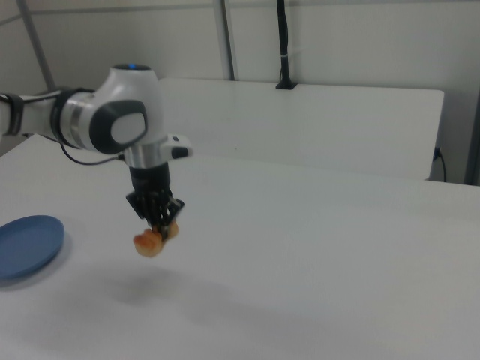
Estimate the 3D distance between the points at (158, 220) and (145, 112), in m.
0.239
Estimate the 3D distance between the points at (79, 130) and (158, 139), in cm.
15.0
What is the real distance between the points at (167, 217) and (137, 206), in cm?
7.6
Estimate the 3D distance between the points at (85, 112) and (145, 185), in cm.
19.6
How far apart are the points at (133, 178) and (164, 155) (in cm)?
7.8
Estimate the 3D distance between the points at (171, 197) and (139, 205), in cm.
8.8
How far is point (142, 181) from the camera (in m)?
0.859
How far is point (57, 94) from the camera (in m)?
0.777
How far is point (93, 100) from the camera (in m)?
0.733
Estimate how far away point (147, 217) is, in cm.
93.6
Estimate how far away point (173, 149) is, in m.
0.849
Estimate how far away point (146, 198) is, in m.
0.908
